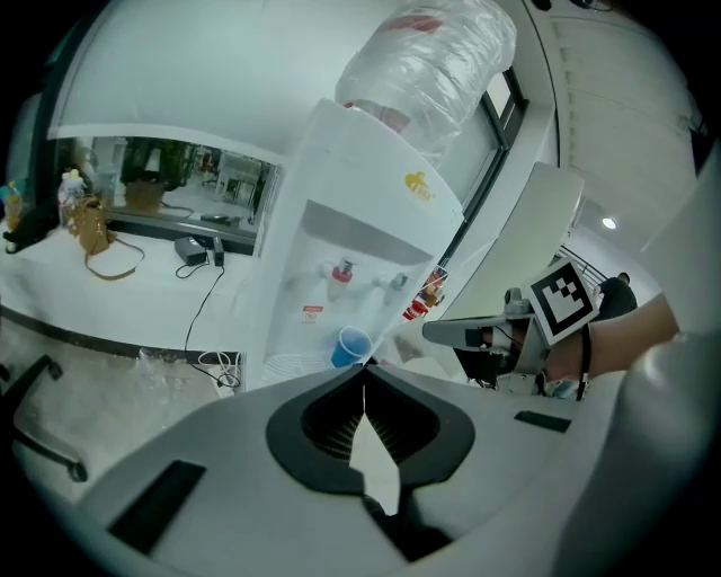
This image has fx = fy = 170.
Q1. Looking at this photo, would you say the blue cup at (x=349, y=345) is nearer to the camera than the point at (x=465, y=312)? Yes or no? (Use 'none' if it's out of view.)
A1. Yes.

